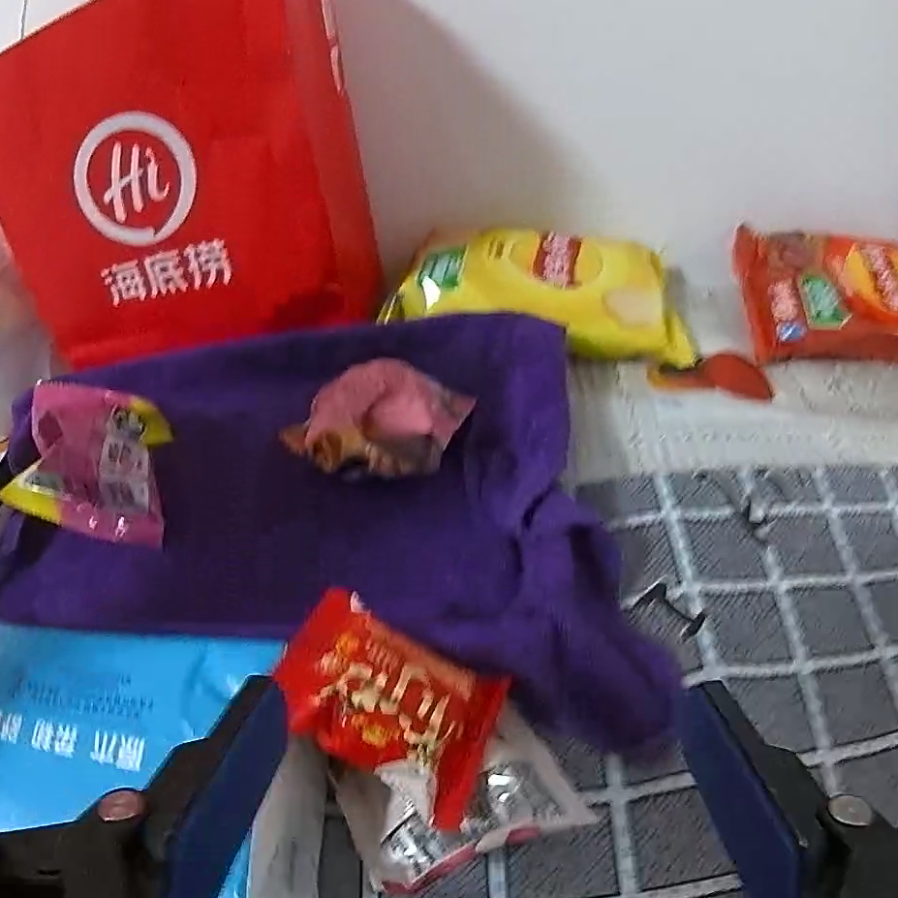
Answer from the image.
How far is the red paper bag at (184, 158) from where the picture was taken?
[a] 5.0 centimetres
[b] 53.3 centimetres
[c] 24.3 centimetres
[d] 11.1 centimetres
c
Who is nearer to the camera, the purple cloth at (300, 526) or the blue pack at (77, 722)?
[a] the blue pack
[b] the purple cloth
a
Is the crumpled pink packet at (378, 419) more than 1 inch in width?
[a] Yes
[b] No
a
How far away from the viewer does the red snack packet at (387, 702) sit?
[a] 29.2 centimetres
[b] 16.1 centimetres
b
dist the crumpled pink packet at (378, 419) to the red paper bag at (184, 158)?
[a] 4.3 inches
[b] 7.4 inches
b
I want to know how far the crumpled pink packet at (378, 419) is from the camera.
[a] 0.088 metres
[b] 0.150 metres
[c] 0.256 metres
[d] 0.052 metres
c
